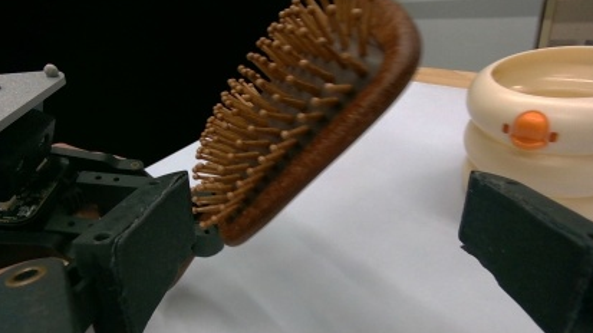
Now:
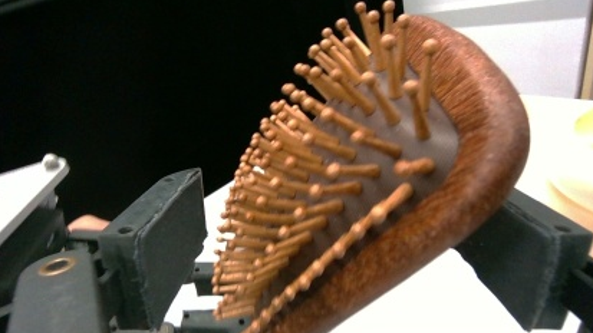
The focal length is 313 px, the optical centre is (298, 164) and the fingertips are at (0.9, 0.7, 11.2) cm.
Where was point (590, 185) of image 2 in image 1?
[500, 116]
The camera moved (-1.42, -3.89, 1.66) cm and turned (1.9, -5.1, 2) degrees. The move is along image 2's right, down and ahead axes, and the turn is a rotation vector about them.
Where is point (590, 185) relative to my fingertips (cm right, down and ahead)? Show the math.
Match in image 1: (500, 116)
Lens distortion: small
Without the rotation = (500, 116) rotated by (-1.9, 5.1, -2) degrees = (539, 116)
Shift in y = 116 − 185 = -69 px
Pixels from centre = 116 − 164 = -48 px
Depth = (focal length × move down − pixels from centre × move ahead) ÷ shift = (313 × (-3.89) − (-48) × 1.66) ÷ (-69) = (-1217.57 − (-79.68)) ÷ (-69) = -1137.89 ÷ (-69) = 16.5 cm
Right of the camera ≈ 15.6 cm
Down from the camera ≈ 1.1 cm
From the fingertips = (right, down, depth) − fingertips = (15.6, 1.1, 16.5) − (0.9, 0.7, 11.2) = (14.7, 0.4, 5.3) cm
Between the fingers? no
